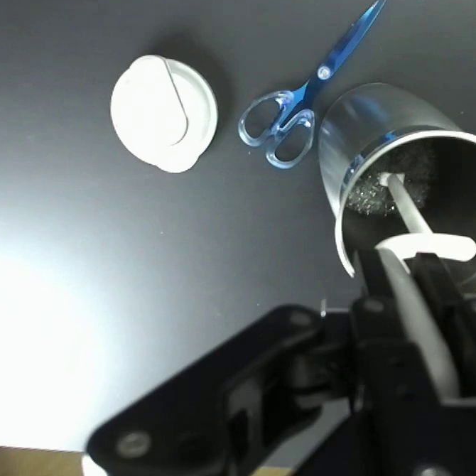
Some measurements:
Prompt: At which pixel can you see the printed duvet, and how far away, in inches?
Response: I can't answer that: there isn't a printed duvet in the photo.

Prompt: Is the round white lid's width bigger than 1in? Reply YES or NO.
Response: YES

Prompt: In this picture, how far from the camera is the black table at column 246, row 247 (inches)? Round it.
Response: 19in

